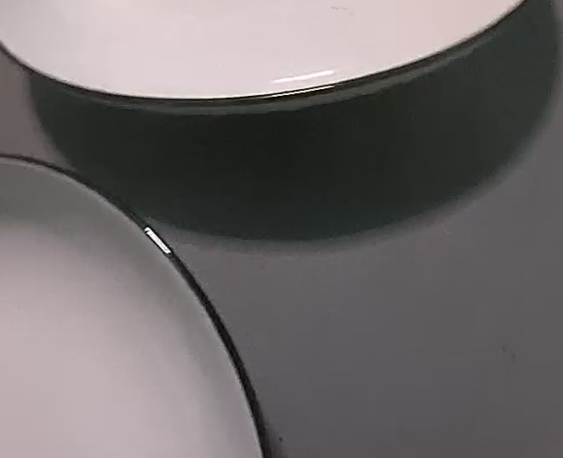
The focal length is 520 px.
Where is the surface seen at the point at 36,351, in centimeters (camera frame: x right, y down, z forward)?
(-6.1, 2.9, 11.6)

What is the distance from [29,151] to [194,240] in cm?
6.5

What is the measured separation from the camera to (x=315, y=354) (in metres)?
0.122

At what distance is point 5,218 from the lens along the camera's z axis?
0.113 meters

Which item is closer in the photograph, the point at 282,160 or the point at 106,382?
the point at 106,382

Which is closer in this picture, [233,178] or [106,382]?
[106,382]

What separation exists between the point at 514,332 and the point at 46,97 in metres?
0.153

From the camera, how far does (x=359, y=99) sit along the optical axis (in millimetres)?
139

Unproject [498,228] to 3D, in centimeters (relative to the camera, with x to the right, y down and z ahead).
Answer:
(5.5, -0.3, 12.6)

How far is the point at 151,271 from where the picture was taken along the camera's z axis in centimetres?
10.2

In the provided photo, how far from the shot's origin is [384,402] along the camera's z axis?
0.116 meters

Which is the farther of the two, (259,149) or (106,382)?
(259,149)

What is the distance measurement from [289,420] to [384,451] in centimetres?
2.4

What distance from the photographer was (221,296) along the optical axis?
0.420 feet

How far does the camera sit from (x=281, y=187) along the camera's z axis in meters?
0.134

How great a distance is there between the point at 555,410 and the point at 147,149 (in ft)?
0.419

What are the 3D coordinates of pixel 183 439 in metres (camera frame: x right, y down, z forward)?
(-0.021, 0.044, 0.103)

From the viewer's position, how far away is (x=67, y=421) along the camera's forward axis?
0.369ft

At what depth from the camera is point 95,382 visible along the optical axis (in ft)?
0.369

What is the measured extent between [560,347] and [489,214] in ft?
0.123

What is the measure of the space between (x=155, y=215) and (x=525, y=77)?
0.112m
